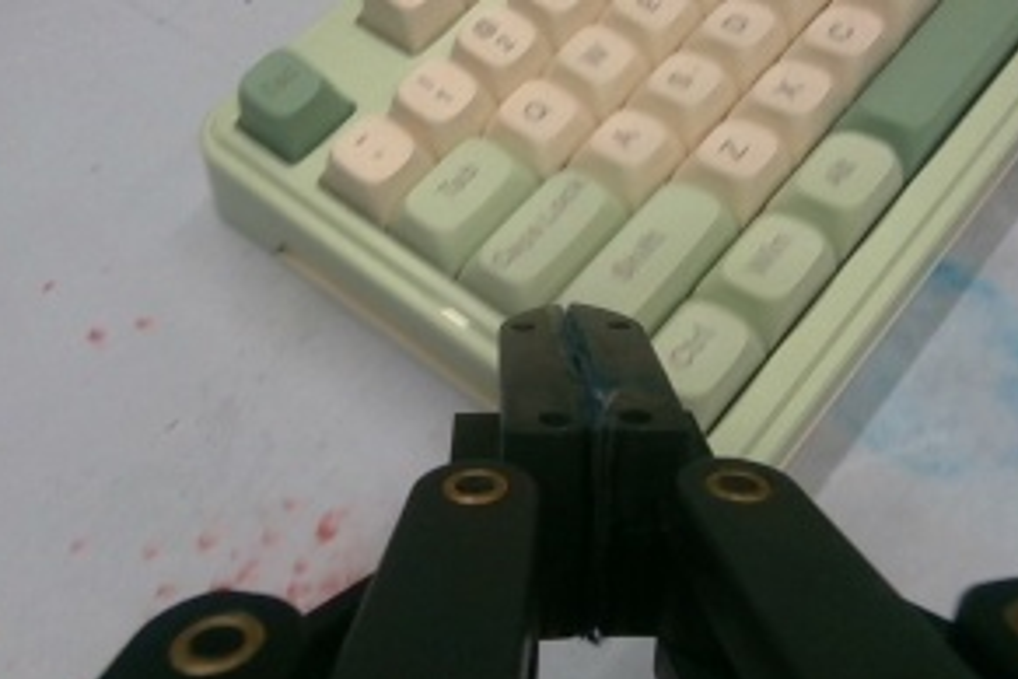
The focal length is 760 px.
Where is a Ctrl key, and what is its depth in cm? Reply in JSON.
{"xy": [295, 110], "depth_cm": 15.5}
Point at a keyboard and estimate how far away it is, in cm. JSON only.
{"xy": [701, 166], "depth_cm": 14.4}
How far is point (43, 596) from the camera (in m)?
0.16
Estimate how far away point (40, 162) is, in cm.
21.3
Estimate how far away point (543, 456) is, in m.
0.09
